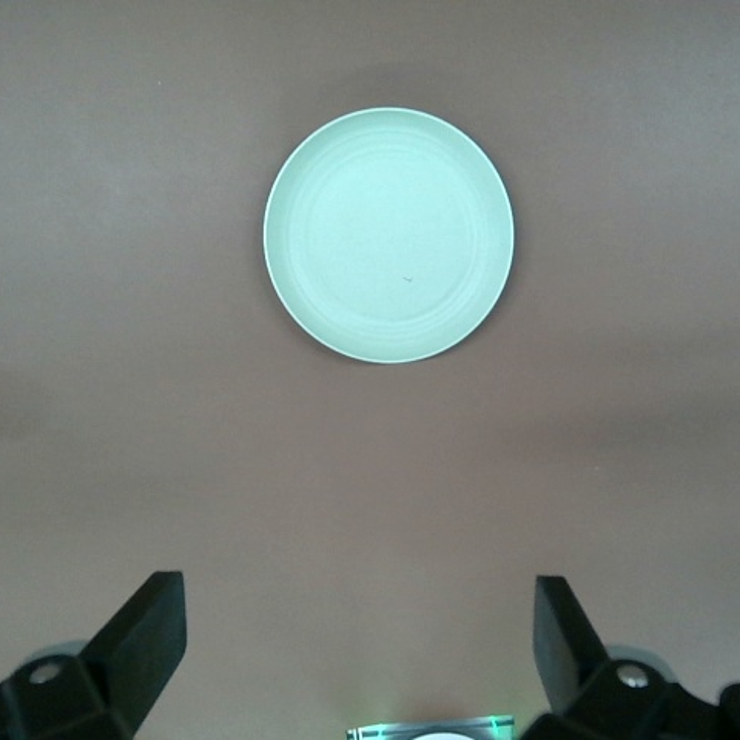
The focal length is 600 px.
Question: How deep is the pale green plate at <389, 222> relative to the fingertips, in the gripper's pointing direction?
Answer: 16.1 in

